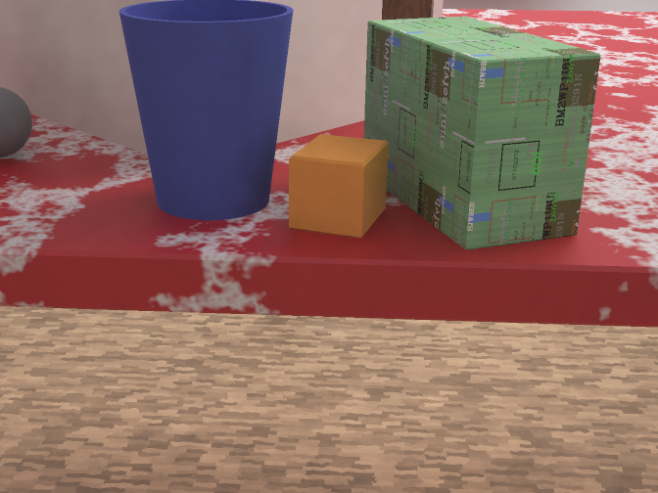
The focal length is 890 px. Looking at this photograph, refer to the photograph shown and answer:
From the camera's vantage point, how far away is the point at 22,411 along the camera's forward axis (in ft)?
5.213

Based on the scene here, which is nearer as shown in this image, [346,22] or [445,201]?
[445,201]

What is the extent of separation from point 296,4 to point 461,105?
19.7cm

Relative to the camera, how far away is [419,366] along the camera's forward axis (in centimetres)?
176.7

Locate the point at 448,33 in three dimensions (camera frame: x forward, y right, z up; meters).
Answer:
(0.449, 0.060, 0.107)

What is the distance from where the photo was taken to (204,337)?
6.096ft

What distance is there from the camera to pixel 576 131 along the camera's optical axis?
1.356 feet

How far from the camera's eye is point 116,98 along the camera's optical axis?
561 millimetres

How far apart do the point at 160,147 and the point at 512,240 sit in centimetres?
17.7

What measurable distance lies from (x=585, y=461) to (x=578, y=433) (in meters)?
0.080

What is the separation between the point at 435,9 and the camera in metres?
0.694

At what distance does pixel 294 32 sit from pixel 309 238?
0.191 m

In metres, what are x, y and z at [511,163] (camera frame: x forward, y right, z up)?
(0.407, 0.083, 0.038)

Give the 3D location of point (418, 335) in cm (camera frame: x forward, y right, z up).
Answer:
(188.9, 18.9, -18.7)

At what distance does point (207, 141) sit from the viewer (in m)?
0.426

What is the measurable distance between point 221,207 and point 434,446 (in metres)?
1.154

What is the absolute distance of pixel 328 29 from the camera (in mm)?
587

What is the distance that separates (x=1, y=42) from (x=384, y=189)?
1.146ft

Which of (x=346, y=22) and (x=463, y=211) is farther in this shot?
(x=346, y=22)

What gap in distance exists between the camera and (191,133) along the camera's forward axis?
425mm
